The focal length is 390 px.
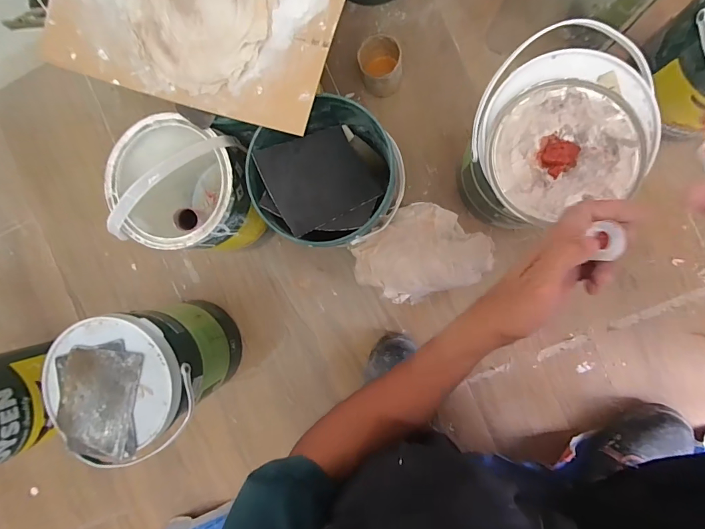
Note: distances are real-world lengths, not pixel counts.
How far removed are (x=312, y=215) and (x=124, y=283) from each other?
0.43m

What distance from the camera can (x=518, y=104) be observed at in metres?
0.39

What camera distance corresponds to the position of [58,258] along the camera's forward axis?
69.4 cm

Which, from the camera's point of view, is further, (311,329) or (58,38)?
(311,329)

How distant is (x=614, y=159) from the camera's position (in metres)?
0.39

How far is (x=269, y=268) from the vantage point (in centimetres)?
65.8

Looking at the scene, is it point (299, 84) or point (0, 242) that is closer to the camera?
point (299, 84)

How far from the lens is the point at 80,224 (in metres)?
0.70

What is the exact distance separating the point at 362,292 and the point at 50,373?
16.88 inches

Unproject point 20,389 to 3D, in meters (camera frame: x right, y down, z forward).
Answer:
(-0.463, 0.175, 0.539)

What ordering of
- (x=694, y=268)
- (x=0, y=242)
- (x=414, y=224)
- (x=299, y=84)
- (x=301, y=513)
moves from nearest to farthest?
(x=301, y=513) < (x=299, y=84) < (x=414, y=224) < (x=694, y=268) < (x=0, y=242)

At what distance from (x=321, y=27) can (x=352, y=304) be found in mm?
395

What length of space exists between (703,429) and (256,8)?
0.83m

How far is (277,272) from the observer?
0.65m

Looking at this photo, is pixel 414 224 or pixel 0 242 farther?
pixel 0 242

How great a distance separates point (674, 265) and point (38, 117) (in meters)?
1.08

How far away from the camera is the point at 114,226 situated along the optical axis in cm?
39.4

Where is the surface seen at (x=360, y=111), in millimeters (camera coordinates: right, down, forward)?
(9, -176, 446)

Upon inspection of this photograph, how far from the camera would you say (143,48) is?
0.45 m

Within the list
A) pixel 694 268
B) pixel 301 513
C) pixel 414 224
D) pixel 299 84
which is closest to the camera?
pixel 301 513

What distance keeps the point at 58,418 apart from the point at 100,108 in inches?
20.37

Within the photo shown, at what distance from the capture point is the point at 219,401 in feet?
2.10

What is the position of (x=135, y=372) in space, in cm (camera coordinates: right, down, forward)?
(-25.6, 12.8, 45.6)
